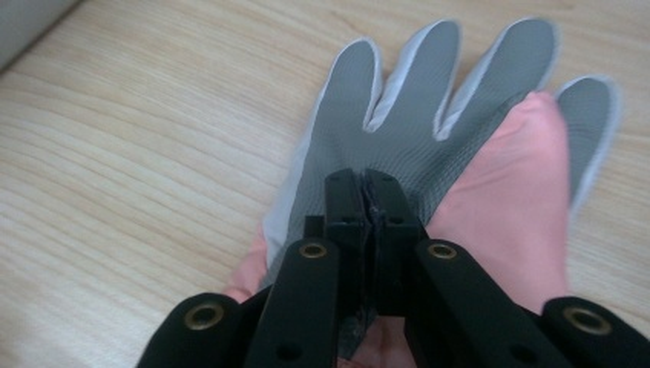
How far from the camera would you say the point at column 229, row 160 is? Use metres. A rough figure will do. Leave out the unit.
0.15
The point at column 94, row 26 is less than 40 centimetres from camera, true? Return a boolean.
True
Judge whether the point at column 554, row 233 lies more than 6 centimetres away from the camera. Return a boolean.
True
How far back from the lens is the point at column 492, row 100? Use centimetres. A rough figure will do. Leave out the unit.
15
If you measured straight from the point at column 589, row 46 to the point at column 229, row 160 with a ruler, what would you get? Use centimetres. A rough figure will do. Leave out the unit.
19
